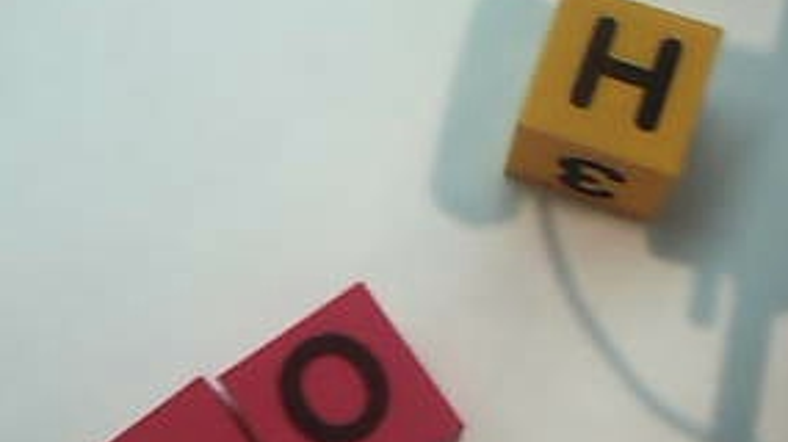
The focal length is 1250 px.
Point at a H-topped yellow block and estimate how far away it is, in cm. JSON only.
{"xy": [617, 92], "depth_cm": 38.2}
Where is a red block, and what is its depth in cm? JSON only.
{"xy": [335, 396], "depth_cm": 35.2}
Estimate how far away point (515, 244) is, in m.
0.42
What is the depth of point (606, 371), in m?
0.40
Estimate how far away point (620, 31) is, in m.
0.39
